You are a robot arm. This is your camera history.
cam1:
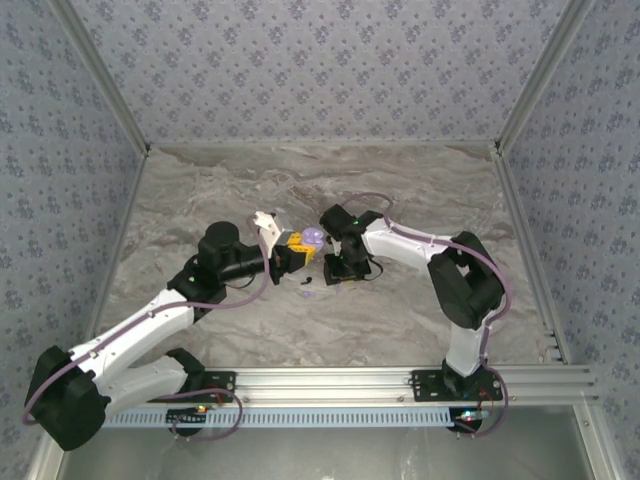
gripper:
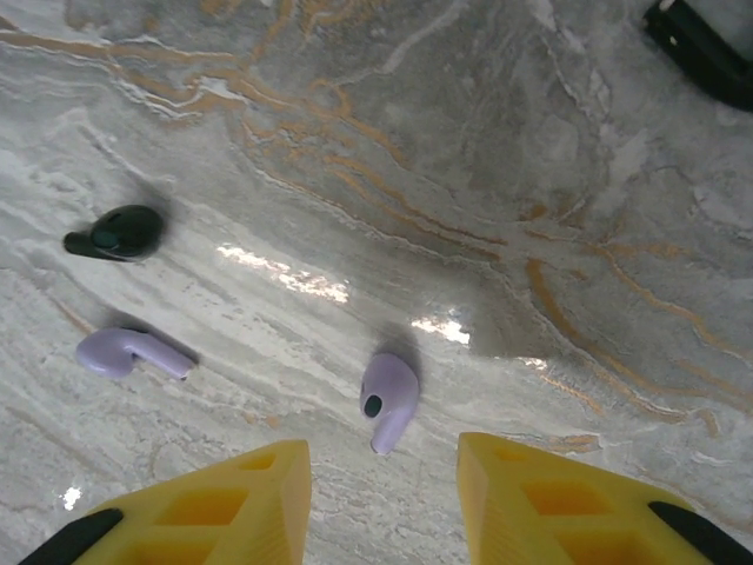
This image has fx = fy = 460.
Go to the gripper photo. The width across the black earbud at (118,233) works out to 1.2 centimeters.
